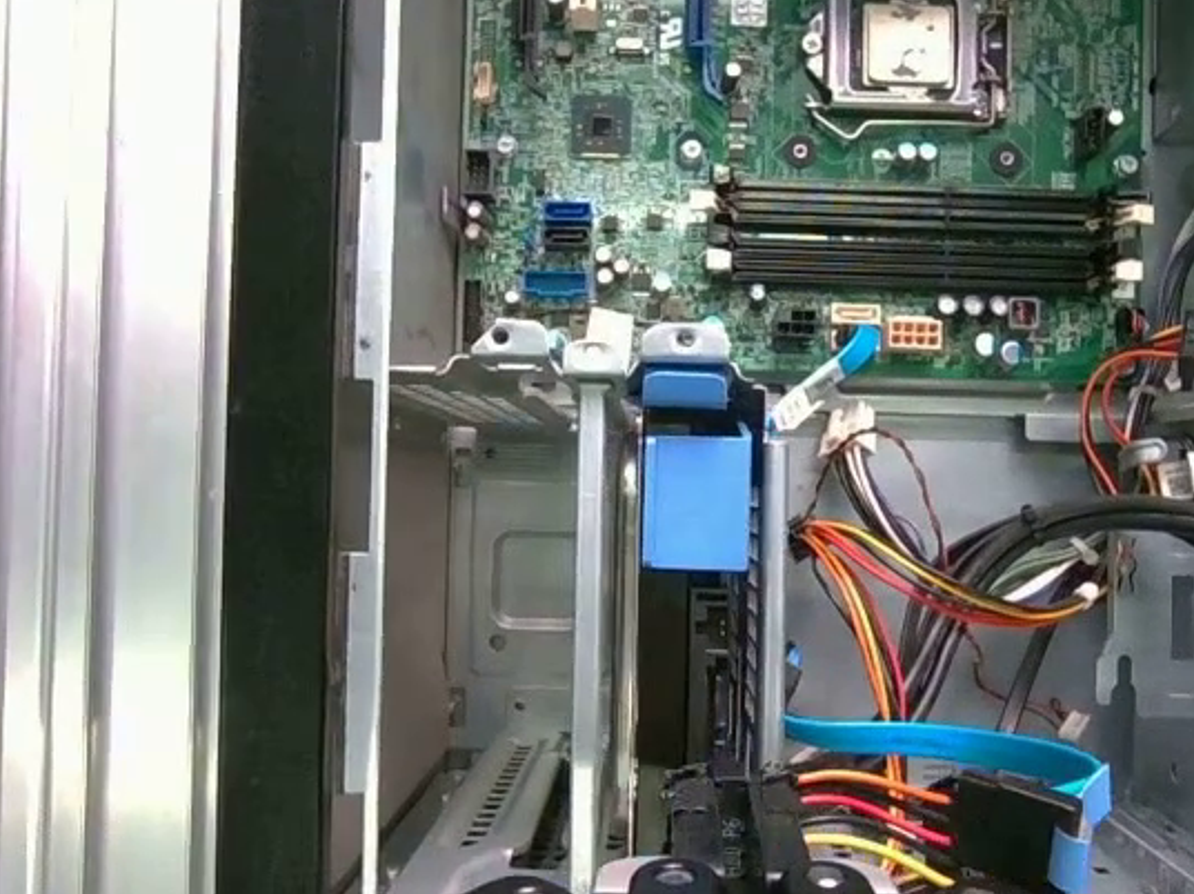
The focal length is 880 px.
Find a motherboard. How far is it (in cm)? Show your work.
Position in the image: (790, 138)
Edges: (465, 159), (1141, 159)
Apparent span = 1141 − 465 = 676 px
Real span ≈ 24.4 cm
Distance from the camera = focal length × real span / apparent span = 880 × 24.4 / 676 = 31.8 cm
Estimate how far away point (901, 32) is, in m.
0.32
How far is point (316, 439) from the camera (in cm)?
15.7
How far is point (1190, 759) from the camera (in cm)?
28.7
